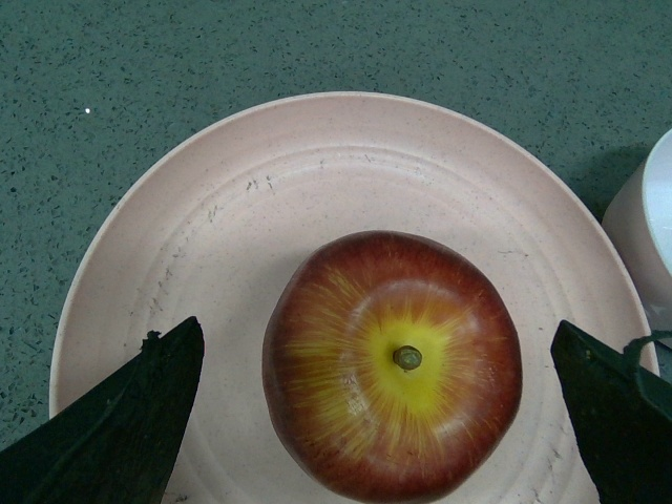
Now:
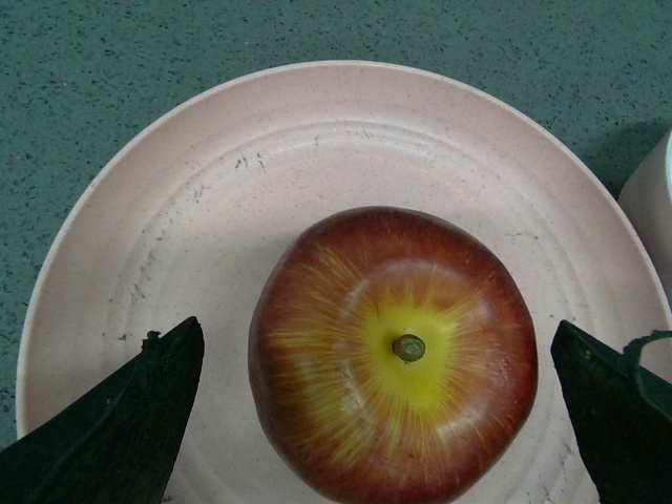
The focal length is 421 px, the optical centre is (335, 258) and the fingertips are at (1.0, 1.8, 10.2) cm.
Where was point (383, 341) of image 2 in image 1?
[384, 351]
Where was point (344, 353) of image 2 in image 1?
[351, 362]
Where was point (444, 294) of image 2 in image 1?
[438, 310]
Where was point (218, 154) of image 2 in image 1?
[231, 177]
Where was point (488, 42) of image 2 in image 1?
[482, 71]
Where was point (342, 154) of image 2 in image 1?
[346, 177]
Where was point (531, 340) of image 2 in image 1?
[516, 351]
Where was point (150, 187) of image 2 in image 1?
[168, 208]
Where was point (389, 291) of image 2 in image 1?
[389, 307]
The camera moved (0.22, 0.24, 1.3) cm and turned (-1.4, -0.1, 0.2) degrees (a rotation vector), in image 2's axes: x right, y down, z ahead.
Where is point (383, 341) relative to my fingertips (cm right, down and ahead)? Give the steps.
In image 1: (384, 351)
Lens distortion: small
With the camera's turn undone = (384, 351) rotated by (1.4, 0.1, -0.2) degrees = (385, 340)
Shift in x = 385 - 383 = 2 px, too small to triangulate
Depth by eye ≈ 9.1 cm
Right of the camera = (x - centre x) × depth / focal length = (383 - 335) × 9.1 / 421 = 1.0 cm
Down from the camera = (y - centre y) × depth / focal length = (341 - 258) × 9.1 / 421 = 1.8 cm
Offset = (right, down, depth) - fingertips = (1.0, 1.8, 9.1) - (1.0, 1.8, 10.2) = (0.0, 0.0, -1.1) cm
Would closing now pinch that exact spot? yes
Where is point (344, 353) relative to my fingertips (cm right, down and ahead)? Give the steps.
In image 1: (351, 362)
Lens distortion: small
With the camera's turn undone = (351, 362) rotated by (1.4, 0.1, -0.2) degrees = (352, 351)
Shift in x = 352 - 344 = 8 px, too small to triangulate
Depth by eye ≈ 8.9 cm
Right of the camera = (x - centre x) × depth / focal length = (344 - 335) × 8.9 / 421 = 0.2 cm
Down from the camera = (y - centre y) × depth / focal length = (353 - 258) × 8.9 / 421 = 2.0 cm
Offset = (right, down, depth) - fingertips = (0.2, 2.0, 8.9) - (1.0, 1.8, 10.2) = (-0.8, 0.2, -1.3) cm
Would closing now pinch that exact spot? yes
